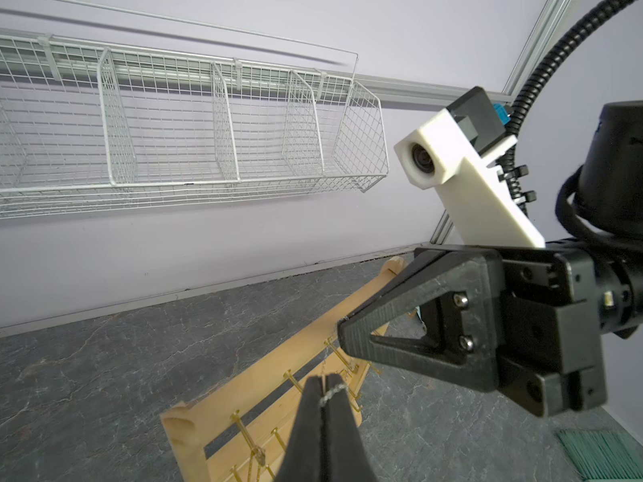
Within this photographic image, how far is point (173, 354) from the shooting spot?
448 millimetres

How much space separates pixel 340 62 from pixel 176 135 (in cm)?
27.9

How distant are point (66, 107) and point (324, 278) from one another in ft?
1.680

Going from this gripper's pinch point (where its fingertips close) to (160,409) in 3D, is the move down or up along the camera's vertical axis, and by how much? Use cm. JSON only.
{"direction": "down", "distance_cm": 17.7}

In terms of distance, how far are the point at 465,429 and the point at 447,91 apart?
1.879ft

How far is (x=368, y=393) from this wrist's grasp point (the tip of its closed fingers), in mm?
420

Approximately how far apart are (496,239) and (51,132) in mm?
493

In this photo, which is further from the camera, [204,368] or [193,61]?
[204,368]

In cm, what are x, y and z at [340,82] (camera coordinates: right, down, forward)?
(3.0, -23.7, 43.0)

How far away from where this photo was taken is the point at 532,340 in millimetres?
121

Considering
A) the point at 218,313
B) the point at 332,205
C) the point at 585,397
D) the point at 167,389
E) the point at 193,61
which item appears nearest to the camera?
the point at 585,397

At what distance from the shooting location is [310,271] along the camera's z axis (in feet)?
2.191

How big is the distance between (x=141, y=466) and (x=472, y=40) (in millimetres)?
832

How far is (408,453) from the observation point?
0.405 meters

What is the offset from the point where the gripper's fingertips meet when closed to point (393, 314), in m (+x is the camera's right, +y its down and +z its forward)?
(0.038, -0.014, 0.044)

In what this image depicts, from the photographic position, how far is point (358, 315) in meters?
0.144

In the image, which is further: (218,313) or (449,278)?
(218,313)

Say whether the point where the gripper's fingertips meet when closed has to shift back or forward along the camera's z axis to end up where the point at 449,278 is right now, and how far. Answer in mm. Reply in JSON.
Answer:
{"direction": "forward", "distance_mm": 38}

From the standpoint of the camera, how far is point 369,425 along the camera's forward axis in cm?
42.4

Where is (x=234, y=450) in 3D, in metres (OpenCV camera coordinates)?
(-0.071, 0.159, 0.220)

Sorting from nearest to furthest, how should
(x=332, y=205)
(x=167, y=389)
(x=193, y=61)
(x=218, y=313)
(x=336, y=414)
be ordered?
(x=336, y=414) → (x=193, y=61) → (x=167, y=389) → (x=218, y=313) → (x=332, y=205)

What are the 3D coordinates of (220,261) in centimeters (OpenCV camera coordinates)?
(-21.5, 4.0, 57.0)

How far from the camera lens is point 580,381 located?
4.41 inches

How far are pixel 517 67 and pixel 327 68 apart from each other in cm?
47.1

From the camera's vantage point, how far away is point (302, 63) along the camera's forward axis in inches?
16.29

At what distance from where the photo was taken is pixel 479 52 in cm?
54.6

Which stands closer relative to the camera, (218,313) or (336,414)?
(336,414)
